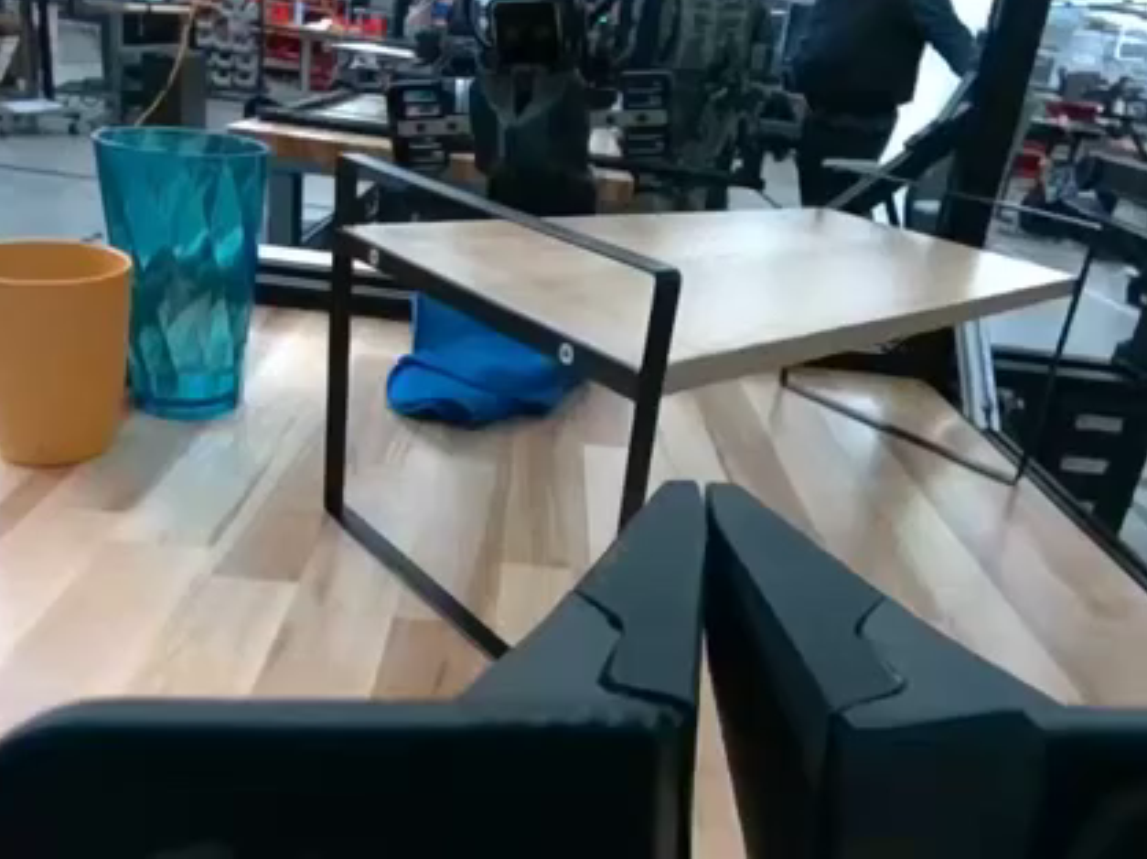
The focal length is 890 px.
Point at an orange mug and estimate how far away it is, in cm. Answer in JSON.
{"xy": [39, 292], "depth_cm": 40.9}
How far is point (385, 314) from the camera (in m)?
0.74
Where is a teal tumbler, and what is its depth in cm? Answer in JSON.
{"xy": [179, 174], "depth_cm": 47.4}
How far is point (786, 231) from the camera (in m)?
0.57
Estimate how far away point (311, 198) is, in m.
1.94
